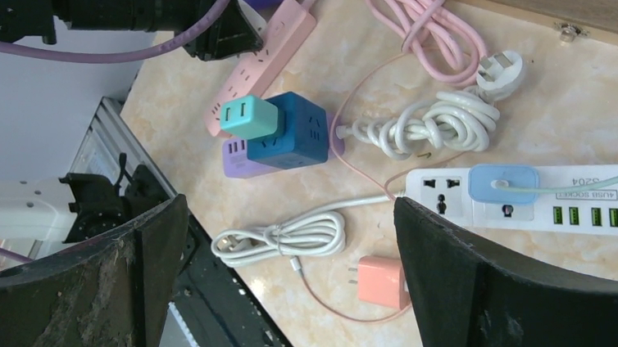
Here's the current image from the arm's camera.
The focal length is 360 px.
1. Which sideways nudge to the light-blue plug seen at 252,121 is the risky one with the white power strip nearby, right or left from the camera's view?
right
2. If this photo were rotated 180 degrees, which side of the white plug seen at 501,68 would the white power strip be on: right or left?
left
3. A horizontal scan of the image sees the light-blue plug seen at 252,121 before the white plug seen at 501,68. At which edge, right or left, does the scan finish?
right
